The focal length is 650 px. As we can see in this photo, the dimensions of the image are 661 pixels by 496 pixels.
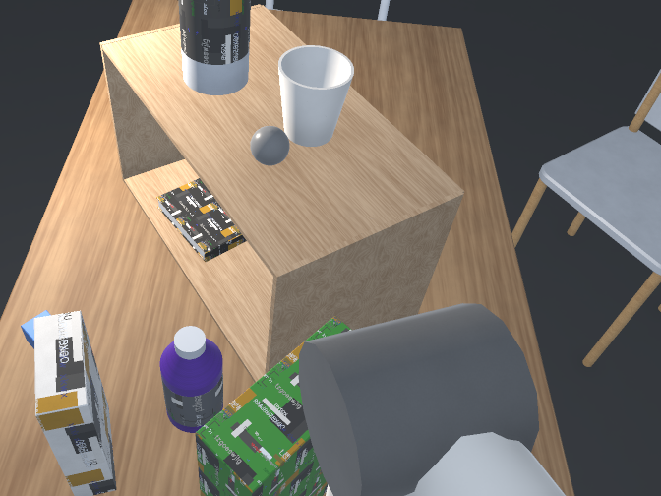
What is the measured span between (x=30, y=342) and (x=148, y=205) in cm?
25.7

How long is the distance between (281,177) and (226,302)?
0.227 meters

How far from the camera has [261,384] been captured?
507 millimetres

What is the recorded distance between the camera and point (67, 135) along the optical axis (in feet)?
7.653

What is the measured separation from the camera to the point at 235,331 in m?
0.783

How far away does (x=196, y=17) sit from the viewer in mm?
657

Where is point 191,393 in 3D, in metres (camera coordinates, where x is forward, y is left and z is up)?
(0.631, 0.137, -0.143)

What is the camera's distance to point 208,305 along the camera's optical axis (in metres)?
0.803

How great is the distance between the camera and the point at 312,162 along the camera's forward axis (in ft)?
2.199

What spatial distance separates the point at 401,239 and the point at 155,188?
42.9 cm

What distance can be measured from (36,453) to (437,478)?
53.7cm

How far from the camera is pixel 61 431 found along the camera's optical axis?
529 mm

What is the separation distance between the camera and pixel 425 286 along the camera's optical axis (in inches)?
30.61

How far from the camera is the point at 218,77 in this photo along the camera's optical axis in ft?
2.324

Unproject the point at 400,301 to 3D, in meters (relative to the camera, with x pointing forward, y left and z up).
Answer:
(0.765, -0.083, -0.063)

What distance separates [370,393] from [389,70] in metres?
1.020

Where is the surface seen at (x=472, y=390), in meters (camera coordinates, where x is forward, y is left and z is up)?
(0.277, -0.060, -0.060)

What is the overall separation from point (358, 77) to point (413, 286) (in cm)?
55.4
